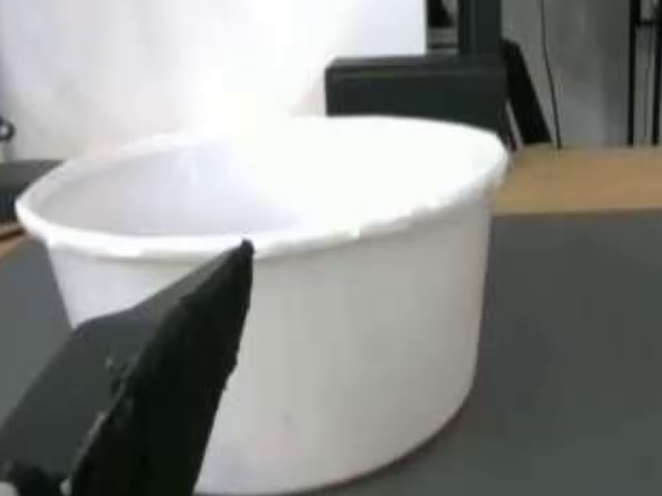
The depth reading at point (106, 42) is 0.940 m.
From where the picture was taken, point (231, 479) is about 0.311 m away.
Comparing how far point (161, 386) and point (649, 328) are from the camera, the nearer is point (161, 386).
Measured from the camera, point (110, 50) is 0.942 m away.
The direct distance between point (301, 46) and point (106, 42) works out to 0.243 m.
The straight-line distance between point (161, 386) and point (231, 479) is 0.217 m.
